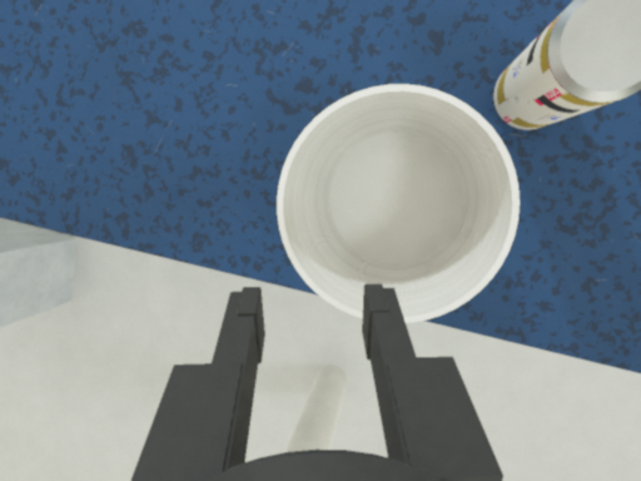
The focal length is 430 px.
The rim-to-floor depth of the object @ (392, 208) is 11 centimeters.
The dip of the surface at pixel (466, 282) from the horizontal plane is 87 degrees.
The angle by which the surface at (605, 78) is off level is 0 degrees.
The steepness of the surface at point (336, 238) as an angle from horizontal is 80 degrees.
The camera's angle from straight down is 13 degrees.
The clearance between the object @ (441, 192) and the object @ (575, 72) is 3 centimeters.
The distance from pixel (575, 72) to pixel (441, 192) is 15 centimeters.
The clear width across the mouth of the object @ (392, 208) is 13 centimeters.
